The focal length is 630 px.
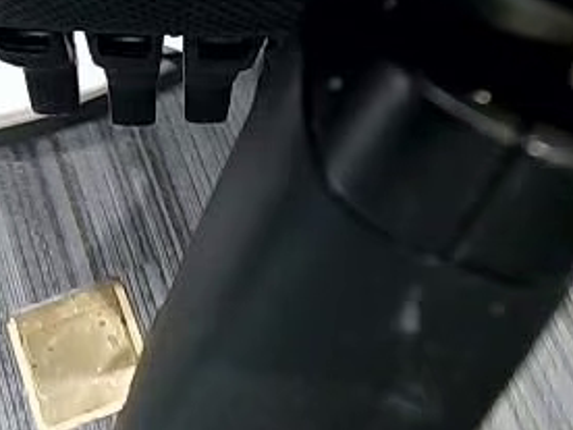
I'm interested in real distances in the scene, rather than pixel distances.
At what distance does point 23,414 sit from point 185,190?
0.262m

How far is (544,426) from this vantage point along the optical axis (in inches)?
24.57

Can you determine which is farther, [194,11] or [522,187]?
[194,11]

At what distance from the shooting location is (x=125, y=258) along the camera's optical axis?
608 mm

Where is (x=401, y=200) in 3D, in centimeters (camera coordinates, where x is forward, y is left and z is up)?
(5.0, -0.9, 0.1)

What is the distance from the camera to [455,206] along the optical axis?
0.050 meters

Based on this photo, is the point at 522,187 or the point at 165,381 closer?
the point at 522,187

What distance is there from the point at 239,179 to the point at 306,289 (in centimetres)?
1.3

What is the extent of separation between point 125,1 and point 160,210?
56.3cm

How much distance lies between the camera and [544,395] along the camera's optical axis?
2.074ft

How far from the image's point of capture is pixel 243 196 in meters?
0.061

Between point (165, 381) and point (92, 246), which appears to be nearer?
point (165, 381)

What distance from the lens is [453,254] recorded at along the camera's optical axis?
0.051 meters

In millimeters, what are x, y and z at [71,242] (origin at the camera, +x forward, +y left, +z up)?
(605, 214, -27)

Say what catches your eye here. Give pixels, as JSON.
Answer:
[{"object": "small tan square", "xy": [75, 358]}]

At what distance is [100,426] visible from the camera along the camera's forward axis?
0.564 m

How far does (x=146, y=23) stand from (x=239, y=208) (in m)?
0.034

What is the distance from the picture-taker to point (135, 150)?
2.100 feet
